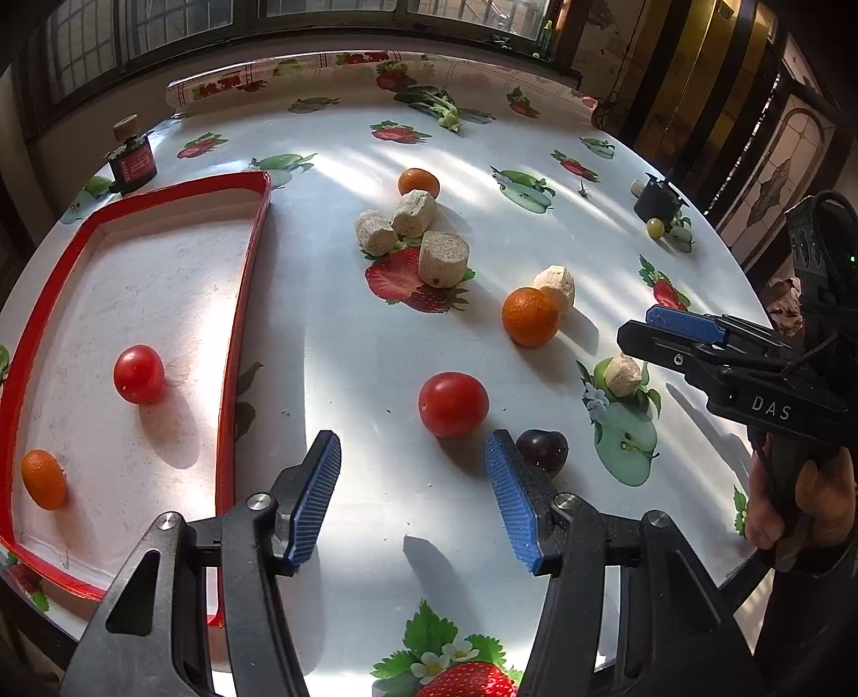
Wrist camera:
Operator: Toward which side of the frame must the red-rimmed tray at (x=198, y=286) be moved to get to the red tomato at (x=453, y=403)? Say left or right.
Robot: right
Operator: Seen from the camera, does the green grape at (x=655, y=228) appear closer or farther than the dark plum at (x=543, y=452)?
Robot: farther
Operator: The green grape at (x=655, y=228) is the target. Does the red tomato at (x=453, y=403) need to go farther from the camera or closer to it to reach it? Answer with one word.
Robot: farther
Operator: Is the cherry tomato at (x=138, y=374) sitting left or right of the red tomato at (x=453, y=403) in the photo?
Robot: left
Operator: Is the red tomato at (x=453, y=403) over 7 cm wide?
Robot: no
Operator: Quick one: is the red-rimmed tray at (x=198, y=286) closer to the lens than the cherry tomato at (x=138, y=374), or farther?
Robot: farther
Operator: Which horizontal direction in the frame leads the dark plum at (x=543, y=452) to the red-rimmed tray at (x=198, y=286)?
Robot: left
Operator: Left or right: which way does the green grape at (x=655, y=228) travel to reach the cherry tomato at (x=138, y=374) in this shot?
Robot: left
